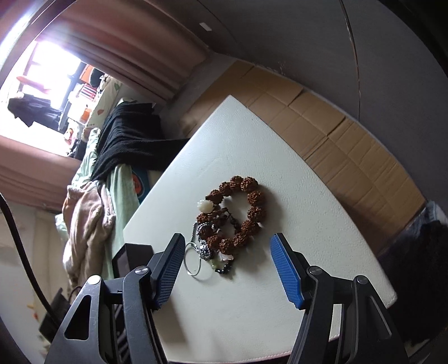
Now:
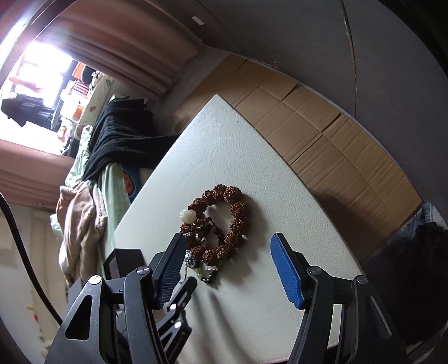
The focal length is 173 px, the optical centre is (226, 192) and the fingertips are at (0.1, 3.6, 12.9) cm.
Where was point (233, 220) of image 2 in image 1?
[250, 208]
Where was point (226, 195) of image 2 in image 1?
[243, 185]
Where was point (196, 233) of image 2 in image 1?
[213, 224]
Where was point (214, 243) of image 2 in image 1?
[230, 233]
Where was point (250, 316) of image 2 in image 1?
[265, 306]
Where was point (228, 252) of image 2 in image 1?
[245, 239]
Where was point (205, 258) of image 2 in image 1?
[222, 246]
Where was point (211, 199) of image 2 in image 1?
[228, 190]
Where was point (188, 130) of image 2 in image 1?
[203, 129]
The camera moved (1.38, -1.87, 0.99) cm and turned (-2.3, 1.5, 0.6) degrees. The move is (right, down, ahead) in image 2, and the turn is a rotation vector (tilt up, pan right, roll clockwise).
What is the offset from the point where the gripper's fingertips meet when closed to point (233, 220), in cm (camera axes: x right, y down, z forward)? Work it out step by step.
Same point in image 1: (250, 208)
Lens distortion: small
Without the rotation = (250, 208) rotated by (2.3, -1.5, -0.6) degrees = (245, 201)
Disparity in y = 201 - 220 = -19 px
Pixels from centre = 201 - 192 = 9 px
Depth = (focal length * move down - pixels from centre * move ahead) / disparity = (173 * (-1.87) - 9 * 0.99) / (-19) = (-323.51 - 8.91) / (-19) = -332.42 / (-19) = 17.5 cm
Right of the camera = (x - centre x) * depth / focal length = (233 - 226) * 17.5 / 173 = 0.7 cm
Down from the camera = (y - centre y) * depth / focal length = (220 - 192) * 17.5 / 173 = 2.8 cm
Offset = (right, down, depth) - fingertips = (0.7, 2.8, 17.5) - (0.1, 3.6, 12.9) = (0.6, -0.8, 4.6) cm
Would closing now pinch that exact spot? no
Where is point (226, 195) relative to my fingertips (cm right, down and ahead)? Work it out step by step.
Same point in image 1: (243, 185)
Lens distortion: small
Without the rotation = (243, 185) rotated by (2.3, -1.5, -0.6) degrees = (238, 178)
Disparity in y = 178 - 195 = -17 px
Pixels from centre = 178 - 192 = -14 px
Depth = (focal length * move down - pixels from centre * move ahead) / disparity = (173 * (-1.87) - (-14) * 0.99) / (-17) = (-323.51 - (-13.86)) / (-17) = -309.65 / (-17) = 18.2 cm
Right of the camera = (x - centre x) * depth / focal length = (226 - 226) * 18.2 / 173 = 0.0 cm
Down from the camera = (y - centre y) * depth / focal length = (195 - 192) * 18.2 / 173 = 0.3 cm
Offset = (right, down, depth) - fingertips = (0.0, 0.3, 18.2) - (0.1, 3.6, 12.9) = (-0.1, -3.3, 5.3) cm
Would closing now pinch that exact spot? no
